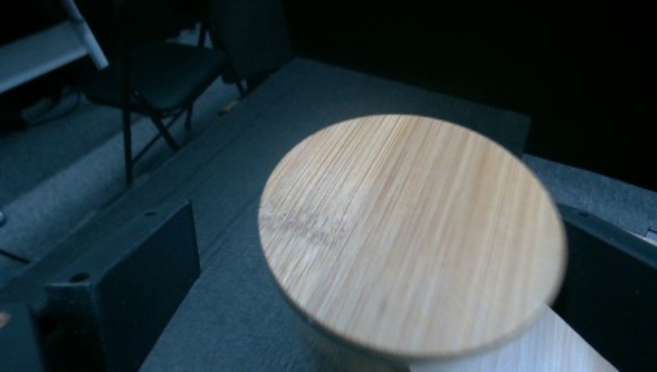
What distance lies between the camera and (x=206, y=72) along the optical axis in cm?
124.9

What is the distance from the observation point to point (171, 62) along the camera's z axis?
50.03 inches

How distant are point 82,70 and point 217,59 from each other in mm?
1320

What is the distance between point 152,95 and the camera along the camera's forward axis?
3.672 ft

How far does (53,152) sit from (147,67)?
37.03 inches

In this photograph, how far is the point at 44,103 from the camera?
6.579 feet

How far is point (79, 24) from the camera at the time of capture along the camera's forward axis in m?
1.798

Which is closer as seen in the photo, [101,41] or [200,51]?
[200,51]

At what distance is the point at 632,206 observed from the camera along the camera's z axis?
117.8 cm

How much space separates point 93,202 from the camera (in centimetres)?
150.6

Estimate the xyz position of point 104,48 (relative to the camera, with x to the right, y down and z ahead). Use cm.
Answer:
(-130.7, -80.2, 194.4)

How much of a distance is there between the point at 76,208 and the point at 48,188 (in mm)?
231

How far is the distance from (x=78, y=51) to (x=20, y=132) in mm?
550

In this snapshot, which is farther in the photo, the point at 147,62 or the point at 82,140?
the point at 82,140

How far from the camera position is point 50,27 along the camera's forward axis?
1.737 metres

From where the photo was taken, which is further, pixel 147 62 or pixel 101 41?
pixel 101 41

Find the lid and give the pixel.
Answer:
[411,233]

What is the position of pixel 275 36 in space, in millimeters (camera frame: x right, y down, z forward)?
(-220, -615, 1376)
